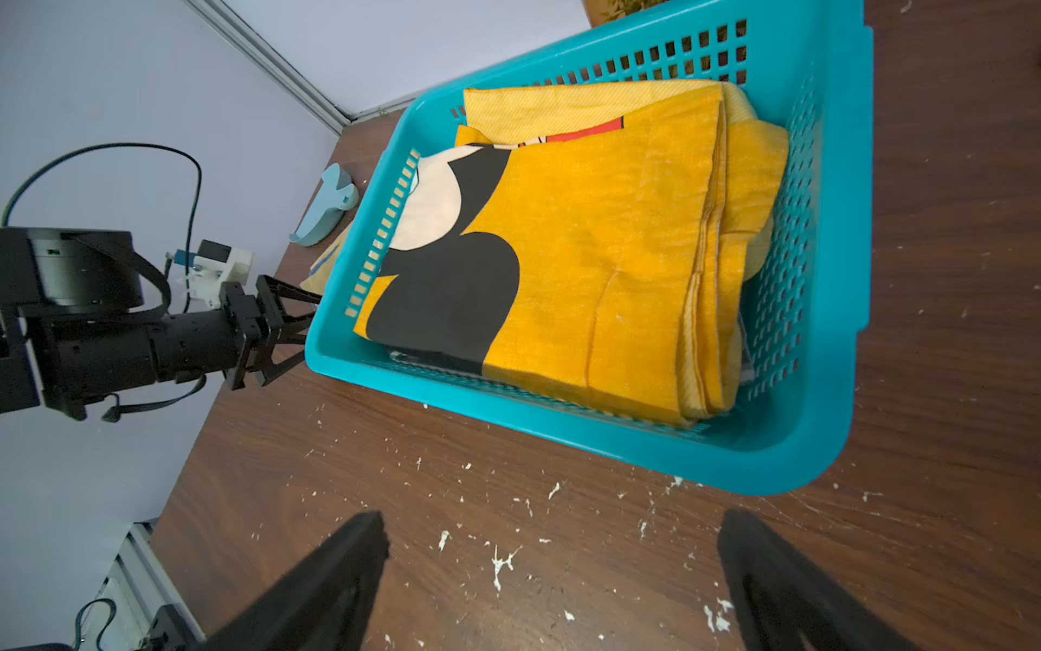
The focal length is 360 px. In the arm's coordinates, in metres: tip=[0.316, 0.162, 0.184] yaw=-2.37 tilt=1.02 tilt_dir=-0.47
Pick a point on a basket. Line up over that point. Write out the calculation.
Basket: at (619, 445)
Where the gripper would land: (657, 532)
Gap right in the image ≈ 0.007 m (measured in the arm's xy plane; from this camera angle, the point appears left of the landing spot)
Gap up in the image ≈ 0.032 m
Image right, in the arm's axes = (cos(yaw), sin(yaw)) = (cos(-2.37), sin(-2.37)) = (-0.717, -0.697)
Image up, in the arm's axes = (-sin(yaw), cos(yaw)) = (0.697, -0.717)
Move = gap right · image right + gap up · image up = 0.007 · (-0.717, -0.697) + 0.032 · (0.697, -0.717) = (0.017, -0.028) m
Target = tip + move = (0.316, 0.162) + (0.017, -0.028) = (0.333, 0.134) m
Distance to move = √(0.017² + (-0.028)²) = 0.033 m
Lined up before moving (within 0.02 m)? 0.033 ≥ 0.02, so no
